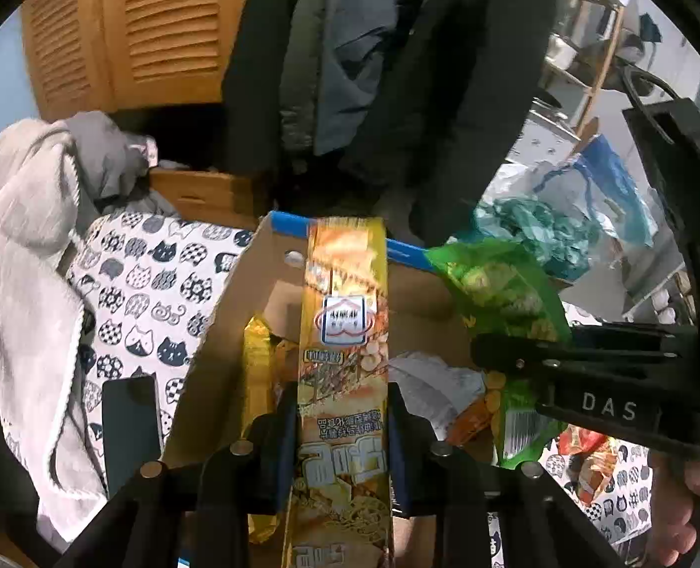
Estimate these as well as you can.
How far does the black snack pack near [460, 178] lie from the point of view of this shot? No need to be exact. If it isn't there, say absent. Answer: absent
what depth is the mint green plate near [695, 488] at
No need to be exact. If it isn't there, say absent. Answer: absent
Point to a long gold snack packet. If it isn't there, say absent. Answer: [344, 354]
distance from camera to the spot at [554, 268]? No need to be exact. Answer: The z-distance from the camera to the spot at [554, 268] is 0.54 meters.
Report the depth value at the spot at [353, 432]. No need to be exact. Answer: The spot at [353, 432] is at a depth of 0.10 meters.
